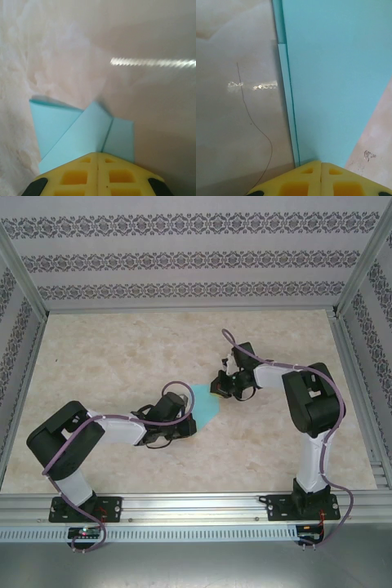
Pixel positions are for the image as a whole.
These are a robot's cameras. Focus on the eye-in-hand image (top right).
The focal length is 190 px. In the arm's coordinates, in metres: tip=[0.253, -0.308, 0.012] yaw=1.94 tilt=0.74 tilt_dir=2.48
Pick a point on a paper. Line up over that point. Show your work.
Paper: pixel (341, 74)
Where the gripper would land: (318, 170)
Gap right in the picture ≈ 0.016 m
Gap up in the picture ≈ 0.049 m
Picture right, in the arm's axes = (cos(yaw), sin(yaw)) = (cos(1.94), sin(1.94)) = (-0.361, 0.933)
Picture up, in the arm's axes = (-sin(yaw), cos(yaw)) = (-0.933, -0.361)
Move = gap right · picture right + gap up · picture up = 0.016 · (-0.361, 0.933) + 0.049 · (-0.933, -0.361) = (-0.051, -0.003) m
New position = tip + move = (0.253, -0.308) + (-0.051, -0.003) = (0.202, -0.311) m
Distance to move = √((-0.051)² + (-0.003)²) = 0.051 m
Lined up already (within 0.02 m)? 0.051 ≥ 0.02, so no
